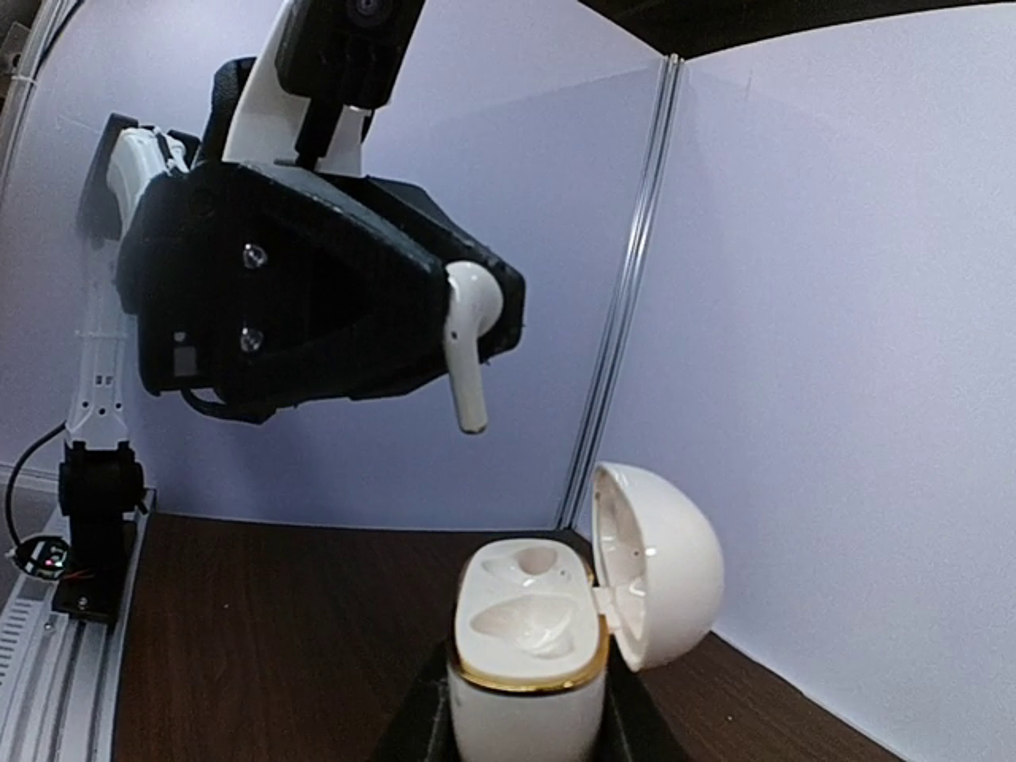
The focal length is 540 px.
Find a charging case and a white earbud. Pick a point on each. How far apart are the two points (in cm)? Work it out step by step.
Charging case: pixel (532, 643), depth ≈ 7.0 cm
White earbud: pixel (465, 342), depth ≈ 9.3 cm
Offset in the image plane ≈ 4.5 cm
Depth offset = 9.3 - 7.0 = 2.3 cm
Total distance = √(offset in the image plane² + depth offset²) = √(4.5² + 2.3²) = 5.1 cm
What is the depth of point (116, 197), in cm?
36.5
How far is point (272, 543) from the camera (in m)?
0.63
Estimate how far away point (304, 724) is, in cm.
35.2
